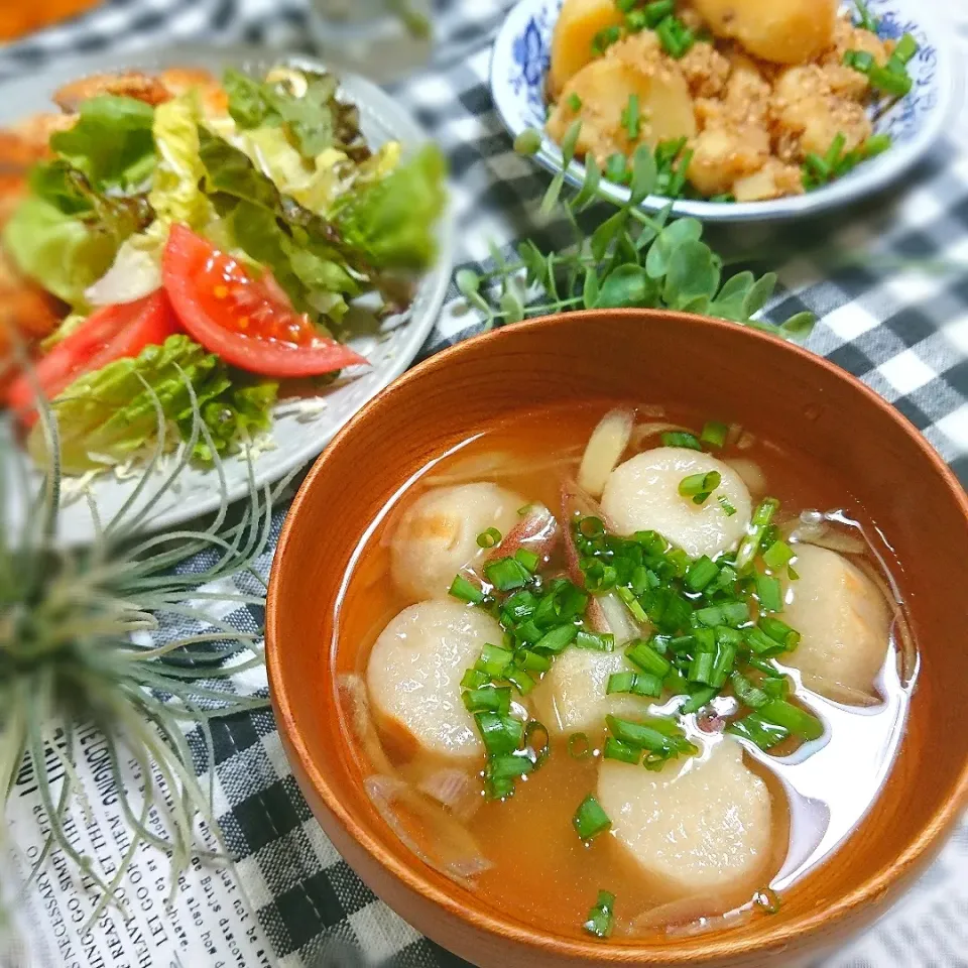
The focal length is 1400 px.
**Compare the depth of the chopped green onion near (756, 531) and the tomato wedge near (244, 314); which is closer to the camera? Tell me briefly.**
That would be the chopped green onion.

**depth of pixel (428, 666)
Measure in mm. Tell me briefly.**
Roughly 246 millimetres from the viewpoint.

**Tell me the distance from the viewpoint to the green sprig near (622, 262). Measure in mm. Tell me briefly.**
Roughly 317 millimetres.

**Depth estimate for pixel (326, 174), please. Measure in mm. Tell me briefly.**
Somewhere near 354 millimetres.

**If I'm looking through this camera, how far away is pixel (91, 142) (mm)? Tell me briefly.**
Depth: 350 millimetres.

